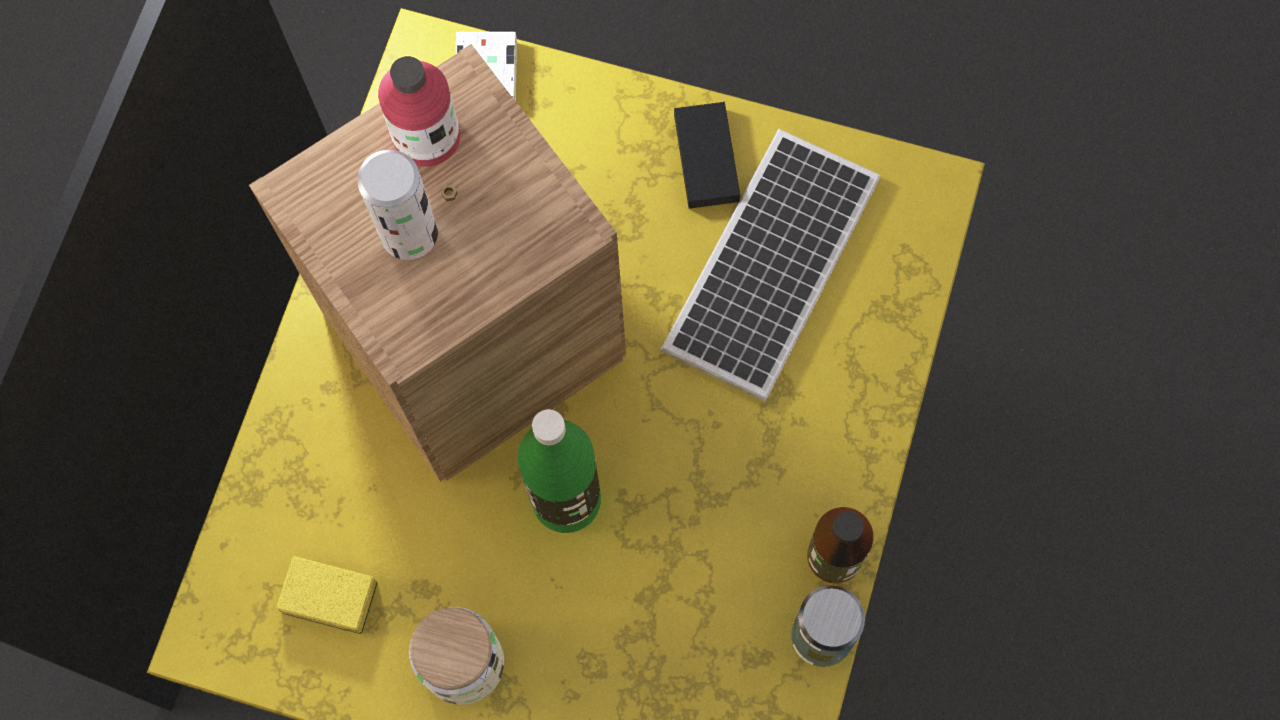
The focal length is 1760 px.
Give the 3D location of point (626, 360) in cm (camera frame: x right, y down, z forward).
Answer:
(-1.5, 0.1, 196.5)

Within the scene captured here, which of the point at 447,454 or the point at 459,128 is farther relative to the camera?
the point at 447,454

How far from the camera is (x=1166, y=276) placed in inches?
110.99

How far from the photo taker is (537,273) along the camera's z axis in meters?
1.61

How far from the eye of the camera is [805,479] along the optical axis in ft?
6.30

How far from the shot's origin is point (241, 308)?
2.44 meters

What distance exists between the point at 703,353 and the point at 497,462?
0.26 metres

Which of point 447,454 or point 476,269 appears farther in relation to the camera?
point 447,454

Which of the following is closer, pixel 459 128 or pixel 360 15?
pixel 459 128

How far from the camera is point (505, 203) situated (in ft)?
5.34

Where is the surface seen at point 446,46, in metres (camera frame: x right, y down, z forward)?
(-0.230, -0.373, 2.088)

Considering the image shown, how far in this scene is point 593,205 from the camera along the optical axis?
1627 mm

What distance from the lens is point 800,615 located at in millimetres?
1756

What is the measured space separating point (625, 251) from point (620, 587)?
38.6cm

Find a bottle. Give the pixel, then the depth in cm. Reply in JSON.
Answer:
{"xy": [839, 545], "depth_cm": 176.7}

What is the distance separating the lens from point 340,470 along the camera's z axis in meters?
1.93

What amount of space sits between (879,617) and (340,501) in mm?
1038

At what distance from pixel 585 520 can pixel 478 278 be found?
1.244 feet
